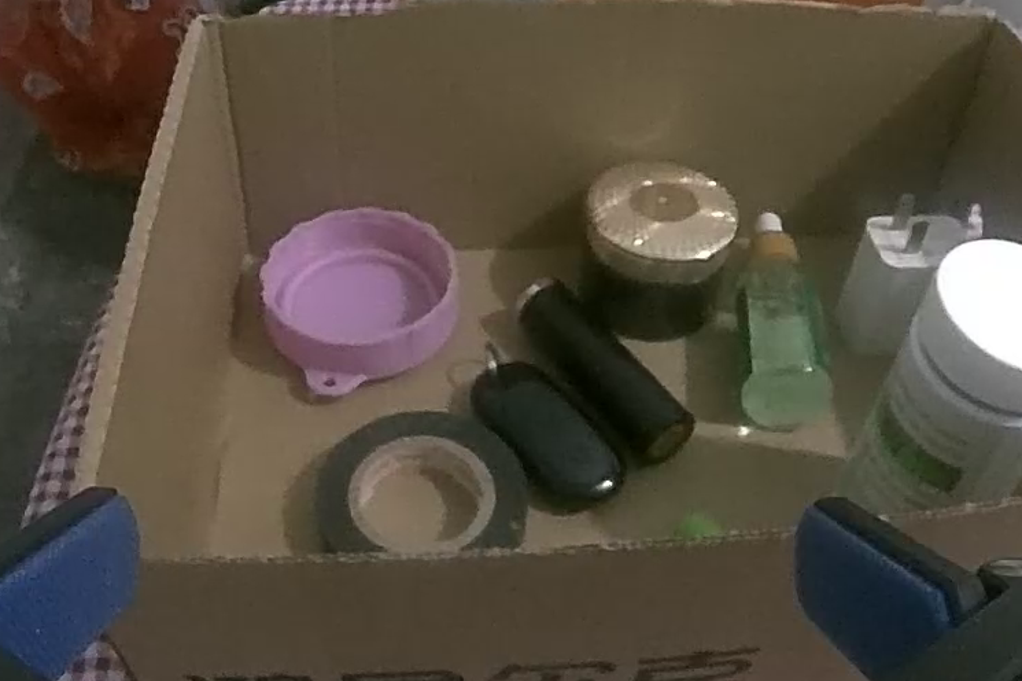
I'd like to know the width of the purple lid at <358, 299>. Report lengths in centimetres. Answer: 7.3 cm wide.
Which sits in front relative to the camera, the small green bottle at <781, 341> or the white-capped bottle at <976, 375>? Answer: I'd say the white-capped bottle.
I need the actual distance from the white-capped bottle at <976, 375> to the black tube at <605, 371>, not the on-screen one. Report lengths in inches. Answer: Just about 5.2 in.
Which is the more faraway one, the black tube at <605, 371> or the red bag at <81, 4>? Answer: I'd go with the red bag.
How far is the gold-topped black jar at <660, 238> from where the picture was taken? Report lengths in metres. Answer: 0.354 m.
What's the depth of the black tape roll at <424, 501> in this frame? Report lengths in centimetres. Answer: About 31.7 cm from the camera.
